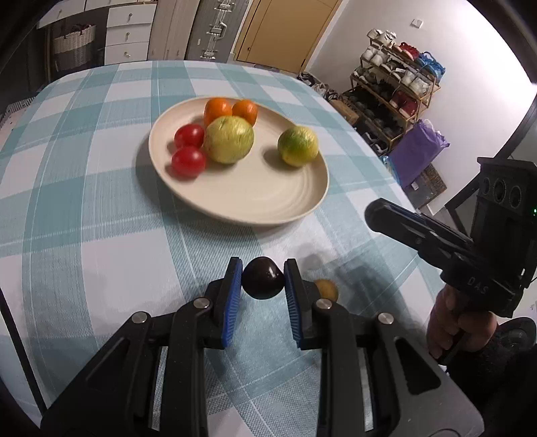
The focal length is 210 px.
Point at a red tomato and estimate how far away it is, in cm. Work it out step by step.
Pixel: (189, 160)
Edge pixels: (177, 173), (200, 150)
Apparent size = √((200 - 177)² + (173 - 150)²) = 33 px
Real size ≈ 3.2 cm
Distance from the camera = focal length × real size / apparent size = 210 × 3.2 / 33 = 20.4 cm
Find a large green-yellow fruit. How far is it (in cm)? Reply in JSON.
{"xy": [228, 142], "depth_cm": 20.1}
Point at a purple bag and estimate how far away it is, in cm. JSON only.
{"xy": [420, 146], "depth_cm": 123.1}
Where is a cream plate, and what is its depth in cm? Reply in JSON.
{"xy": [258, 190], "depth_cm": 23.0}
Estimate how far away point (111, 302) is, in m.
0.120
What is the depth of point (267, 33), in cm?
183.3
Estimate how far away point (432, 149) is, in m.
1.169
